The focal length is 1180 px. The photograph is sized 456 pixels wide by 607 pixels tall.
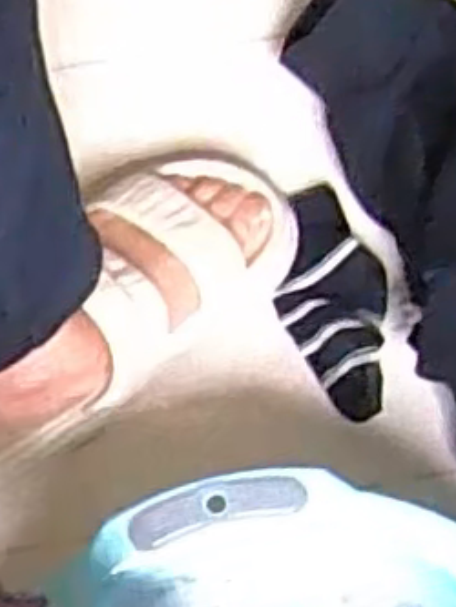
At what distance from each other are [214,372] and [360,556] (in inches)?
6.11

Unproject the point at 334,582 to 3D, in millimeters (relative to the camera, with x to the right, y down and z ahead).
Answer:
(52, 136, 569)

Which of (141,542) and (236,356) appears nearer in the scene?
(141,542)

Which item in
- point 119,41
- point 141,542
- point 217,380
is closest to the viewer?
point 141,542

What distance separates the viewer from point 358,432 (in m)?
0.667

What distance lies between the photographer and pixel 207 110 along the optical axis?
724mm

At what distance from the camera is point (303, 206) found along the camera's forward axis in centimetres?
70.1

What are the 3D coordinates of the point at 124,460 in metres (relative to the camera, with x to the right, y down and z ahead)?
(-0.058, 0.088, 0.665)

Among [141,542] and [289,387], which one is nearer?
[141,542]

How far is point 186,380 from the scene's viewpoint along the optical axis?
26.15 inches

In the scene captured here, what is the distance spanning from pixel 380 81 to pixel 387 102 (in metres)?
0.012

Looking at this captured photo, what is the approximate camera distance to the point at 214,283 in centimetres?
65.9

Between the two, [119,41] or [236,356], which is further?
[119,41]

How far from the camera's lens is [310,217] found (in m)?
0.699

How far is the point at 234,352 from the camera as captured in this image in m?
0.667

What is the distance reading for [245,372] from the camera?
669 millimetres

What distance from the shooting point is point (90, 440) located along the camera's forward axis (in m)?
0.662

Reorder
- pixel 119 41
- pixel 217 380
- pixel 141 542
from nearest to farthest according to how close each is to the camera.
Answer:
pixel 141 542 < pixel 217 380 < pixel 119 41

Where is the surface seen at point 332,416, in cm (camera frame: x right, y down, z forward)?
(6.0, 6.5, 67.2)

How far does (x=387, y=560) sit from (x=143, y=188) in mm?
250

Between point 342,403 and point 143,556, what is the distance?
0.171 meters

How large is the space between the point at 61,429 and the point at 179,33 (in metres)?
0.261

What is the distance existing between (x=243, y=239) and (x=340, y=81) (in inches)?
4.00
